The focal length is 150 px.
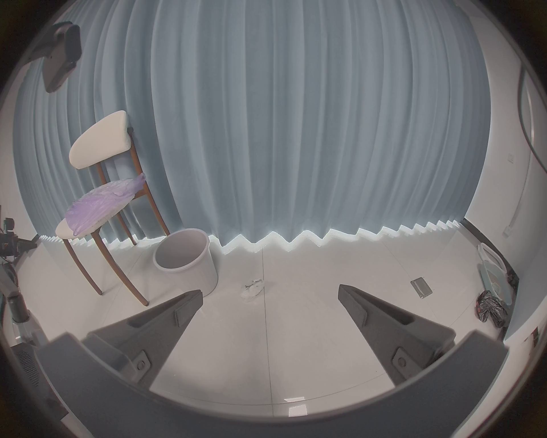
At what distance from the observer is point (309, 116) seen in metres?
0.49

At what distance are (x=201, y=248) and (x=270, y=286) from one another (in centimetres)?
35.3

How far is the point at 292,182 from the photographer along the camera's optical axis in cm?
63.4

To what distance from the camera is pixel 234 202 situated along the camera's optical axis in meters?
0.74

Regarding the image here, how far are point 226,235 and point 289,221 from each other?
1.159 feet

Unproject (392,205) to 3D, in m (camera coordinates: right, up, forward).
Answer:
(0.727, 0.088, 0.748)

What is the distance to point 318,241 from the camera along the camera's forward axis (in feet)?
2.84

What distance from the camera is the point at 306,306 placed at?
1.799 feet

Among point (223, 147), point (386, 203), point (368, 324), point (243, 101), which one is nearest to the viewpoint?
point (368, 324)

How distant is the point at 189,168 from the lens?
620mm

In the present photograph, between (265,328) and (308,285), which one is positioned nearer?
(265,328)

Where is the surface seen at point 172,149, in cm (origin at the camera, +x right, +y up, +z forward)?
(-44.2, 31.1, 54.0)

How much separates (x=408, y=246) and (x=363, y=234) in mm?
345

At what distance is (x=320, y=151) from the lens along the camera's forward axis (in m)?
0.58

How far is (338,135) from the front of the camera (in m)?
0.53

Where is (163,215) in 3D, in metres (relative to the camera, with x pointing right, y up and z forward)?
(-0.621, 0.025, 0.723)

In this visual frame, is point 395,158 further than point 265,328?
Yes

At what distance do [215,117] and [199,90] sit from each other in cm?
12.6

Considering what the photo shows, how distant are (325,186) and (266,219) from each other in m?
0.35

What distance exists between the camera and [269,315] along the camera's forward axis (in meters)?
0.52

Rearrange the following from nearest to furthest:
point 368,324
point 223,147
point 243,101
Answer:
point 368,324 < point 243,101 < point 223,147

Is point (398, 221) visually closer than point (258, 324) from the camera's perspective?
No

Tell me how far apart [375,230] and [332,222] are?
0.32m
